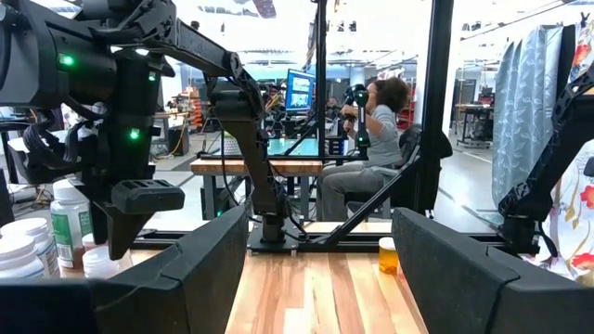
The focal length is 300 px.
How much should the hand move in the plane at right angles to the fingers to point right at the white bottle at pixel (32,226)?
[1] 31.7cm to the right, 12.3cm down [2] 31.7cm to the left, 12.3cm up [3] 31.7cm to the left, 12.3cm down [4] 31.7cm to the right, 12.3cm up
3
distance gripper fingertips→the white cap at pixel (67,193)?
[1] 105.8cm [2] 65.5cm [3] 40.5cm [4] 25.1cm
3
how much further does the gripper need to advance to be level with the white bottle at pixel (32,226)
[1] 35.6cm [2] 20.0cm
2
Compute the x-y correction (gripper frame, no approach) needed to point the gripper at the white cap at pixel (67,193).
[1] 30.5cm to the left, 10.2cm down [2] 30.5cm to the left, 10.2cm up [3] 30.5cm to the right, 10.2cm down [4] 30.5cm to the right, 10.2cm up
1
